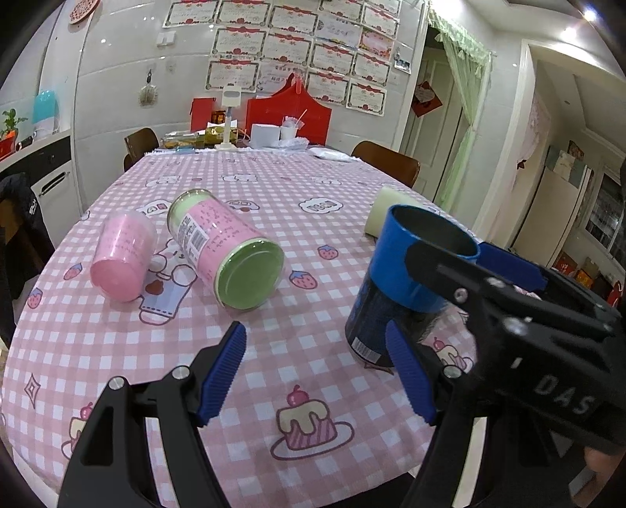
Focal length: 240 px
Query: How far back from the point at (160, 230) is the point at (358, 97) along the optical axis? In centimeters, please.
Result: Roughly 94.1cm farther from the camera.
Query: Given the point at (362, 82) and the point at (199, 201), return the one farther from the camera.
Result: The point at (362, 82), I'd say.
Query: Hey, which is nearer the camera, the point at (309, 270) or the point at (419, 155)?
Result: Closer: the point at (309, 270)
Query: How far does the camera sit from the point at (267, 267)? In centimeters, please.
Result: 19.0cm or so.
